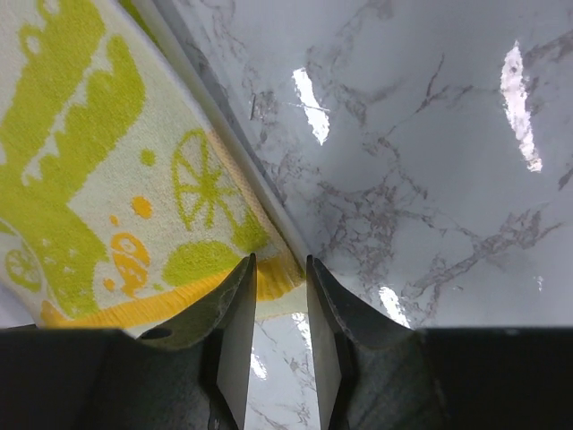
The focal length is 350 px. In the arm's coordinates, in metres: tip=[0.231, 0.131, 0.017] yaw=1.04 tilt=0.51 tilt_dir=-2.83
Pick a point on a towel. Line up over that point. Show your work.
Towel: at (130, 210)
Going straight down, the gripper lands at: (281, 262)
Gap right in the picture ≈ -0.079 m
Gap up in the picture ≈ 0.009 m
Picture right, in the arm's axes = (cos(yaw), sin(yaw)) = (cos(1.04), sin(1.04)) = (0.506, 0.862)
Picture up, in the arm's axes = (-sin(yaw), cos(yaw)) = (-0.862, 0.506)
Move = gap right · picture right + gap up · picture up = -0.079 · (0.506, 0.862) + 0.009 · (-0.862, 0.506) = (-0.048, -0.064) m
Goal = tip + move = (0.231, 0.131) + (-0.048, -0.064) = (0.183, 0.067) m
Length of the move = √((-0.048)² + (-0.064)²) = 0.080 m
Already lined up (within 0.02 m)? 0.080 ≥ 0.02, so no
